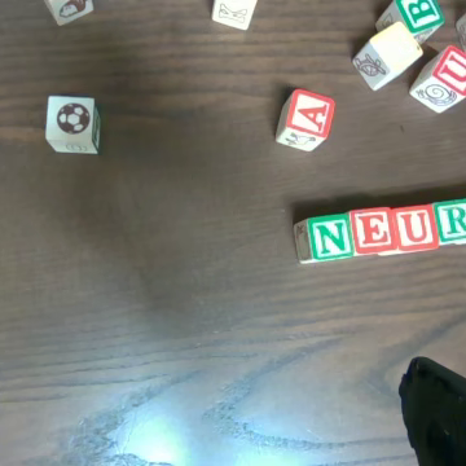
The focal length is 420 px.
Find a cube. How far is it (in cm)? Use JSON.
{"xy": [391, 51], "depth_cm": 29.8}
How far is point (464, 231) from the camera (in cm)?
29.3
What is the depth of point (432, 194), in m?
0.326
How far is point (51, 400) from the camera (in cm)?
28.6
